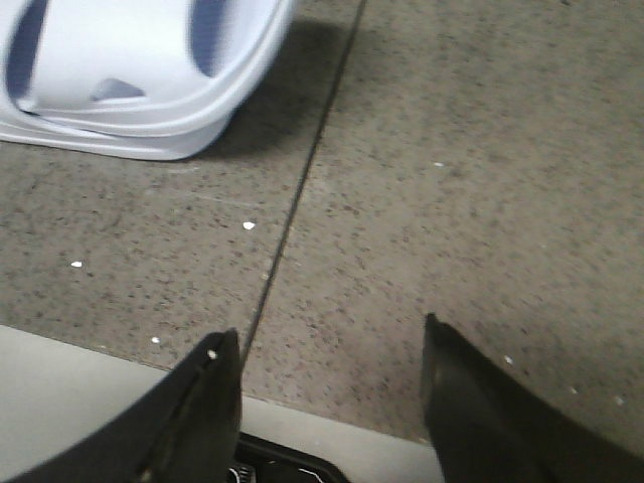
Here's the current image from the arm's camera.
**Quick one: the point at column 638, row 372 nearer the lens than the point at column 520, row 151? Answer yes or no.**
yes

**Do you have the slippers in sight? Answer yes or no.**
yes

**If you stretched a string from the point at column 154, row 18 straight to the point at column 511, row 359, how long would it be (cm)? A rough figure will do. Answer in a sentence.**
It's about 24 centimetres.

